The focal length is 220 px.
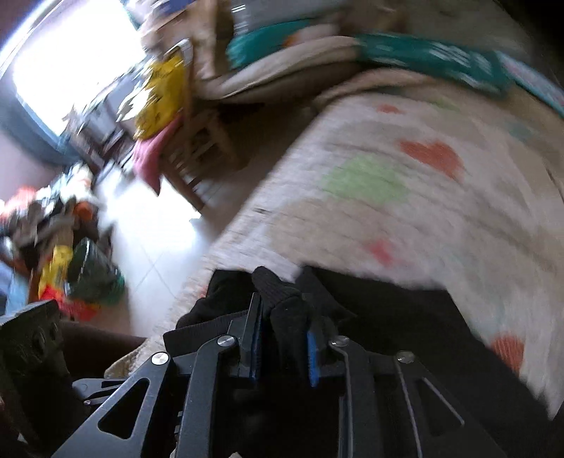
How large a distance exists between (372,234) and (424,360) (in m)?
0.126

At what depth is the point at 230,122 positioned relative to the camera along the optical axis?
3.290 ft

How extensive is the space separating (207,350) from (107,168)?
110.02 inches

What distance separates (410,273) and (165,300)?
776 mm

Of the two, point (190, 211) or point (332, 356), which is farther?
point (190, 211)

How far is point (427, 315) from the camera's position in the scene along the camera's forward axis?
13.1cm

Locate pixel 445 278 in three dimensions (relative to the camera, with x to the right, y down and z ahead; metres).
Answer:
(0.155, 0.033, 0.156)

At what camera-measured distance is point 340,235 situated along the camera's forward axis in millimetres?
207

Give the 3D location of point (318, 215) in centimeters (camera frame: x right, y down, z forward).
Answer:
(4.2, -2.9, 22.7)

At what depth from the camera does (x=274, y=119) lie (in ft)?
3.424

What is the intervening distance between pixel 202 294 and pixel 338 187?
201 millimetres

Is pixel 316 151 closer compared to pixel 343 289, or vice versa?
pixel 343 289

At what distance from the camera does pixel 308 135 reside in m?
0.334

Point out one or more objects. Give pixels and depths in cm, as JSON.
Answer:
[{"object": "wooden chair", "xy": [197, 155], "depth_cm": 74.3}, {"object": "bed", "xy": [405, 197], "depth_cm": 20.2}, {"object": "pants", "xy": [388, 317], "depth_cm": 14.0}]

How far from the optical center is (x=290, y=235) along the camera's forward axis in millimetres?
229

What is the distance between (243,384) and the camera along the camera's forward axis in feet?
0.213

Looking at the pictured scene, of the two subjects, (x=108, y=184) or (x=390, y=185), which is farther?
(x=108, y=184)

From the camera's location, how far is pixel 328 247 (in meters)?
0.205
